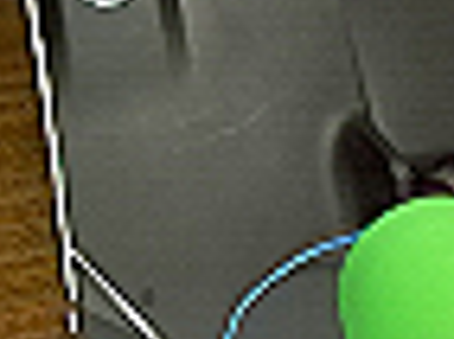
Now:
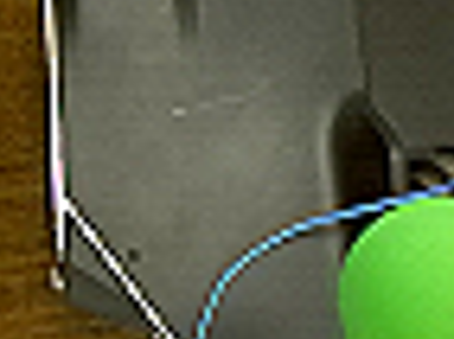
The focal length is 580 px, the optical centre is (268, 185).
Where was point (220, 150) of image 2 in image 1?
[223, 182]
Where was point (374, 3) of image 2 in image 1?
[364, 14]
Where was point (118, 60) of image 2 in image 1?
[112, 102]
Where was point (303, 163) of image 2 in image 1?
[307, 187]
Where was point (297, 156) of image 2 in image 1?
[300, 181]
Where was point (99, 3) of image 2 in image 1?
[88, 46]
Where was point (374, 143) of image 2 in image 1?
[374, 160]
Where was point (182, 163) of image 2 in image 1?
[186, 199]
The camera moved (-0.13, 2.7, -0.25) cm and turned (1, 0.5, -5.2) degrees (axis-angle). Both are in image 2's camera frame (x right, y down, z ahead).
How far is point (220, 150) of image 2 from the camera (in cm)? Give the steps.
Same point in image 1: (223, 182)
Lens distortion: small
Corrected for the turn = (223, 182) rotated by (-1, -0.5, 5.2) degrees = (218, 188)
Disparity in y = 188 - 150 = 38 px
Pixels from centre = 188 - 185 = 3 px
Depth = (focal length × move down - pixels from centre × move ahead) / disparity = (580 × 2.7 - 3 × (-0.25)) / 38 = (1566 - (-0.75)) / 38 = 1566.75 / 38 = 41.2 cm
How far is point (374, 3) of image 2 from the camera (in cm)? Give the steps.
Same point in image 1: (364, 14)
Lens distortion: small
Corrected for the turn = (364, 14) rotated by (-1, -0.5, 5.2) degrees = (373, 34)
Disparity in y = 34 - 3 = 31 px
Pixels from centre = 34 - 185 = -151 px
Depth = (focal length × move down - pixels from centre × move ahead) / disparity = (580 × 2.7 - (-151) × (-0.25)) / 31 = (1566 - 37.75) / 31 = 1528.25 / 31 = 49.3 cm
